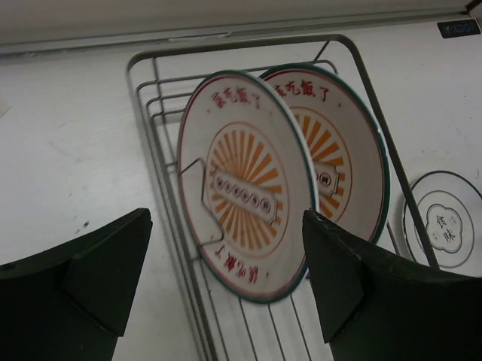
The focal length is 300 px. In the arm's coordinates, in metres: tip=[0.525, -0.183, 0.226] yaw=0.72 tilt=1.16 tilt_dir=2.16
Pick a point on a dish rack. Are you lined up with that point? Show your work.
Dish rack: at (233, 329)
Going straight down, the gripper lands at: (179, 240)
Offset right in the image: about 0.067 m
Offset up in the image: about -0.098 m
Image right, in the arm's axes = (cos(yaw), sin(yaw)) = (cos(0.72), sin(0.72)) = (0.752, 0.659)
Image up, in the arm's axes = (-sin(yaw), cos(yaw)) = (-0.659, 0.752)
Move = offset right * image right + offset up * image up = 0.067 * (0.752, 0.659) + (-0.098) * (-0.659, 0.752) = (0.115, -0.030) m
Goal = tip + move = (0.525, -0.183) + (0.115, -0.030) = (0.640, -0.213) m
Length of the move = sqrt(0.115^2 + (-0.030)^2) = 0.119 m
Lined up (within 0.02 m)? 0.119 >= 0.02, so no
